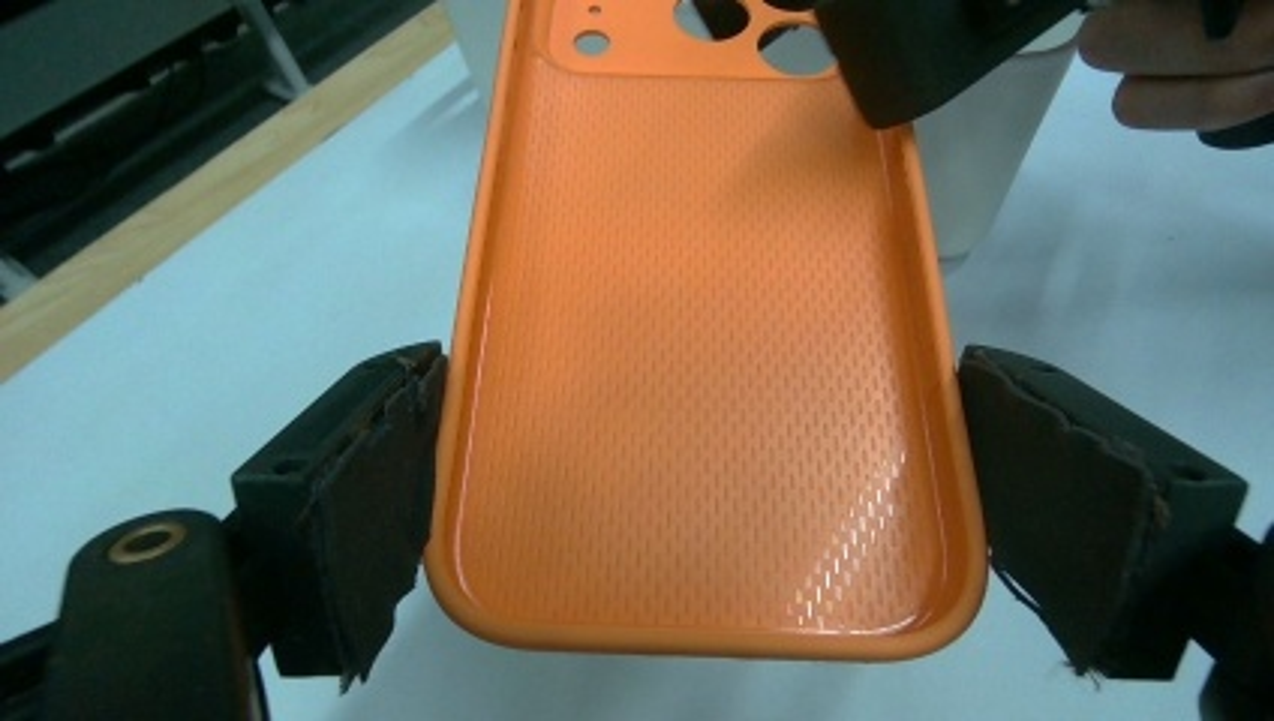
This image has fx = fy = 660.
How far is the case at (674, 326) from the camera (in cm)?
9.7
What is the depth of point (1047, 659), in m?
0.182
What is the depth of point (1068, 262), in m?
0.264
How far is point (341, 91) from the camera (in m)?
0.459
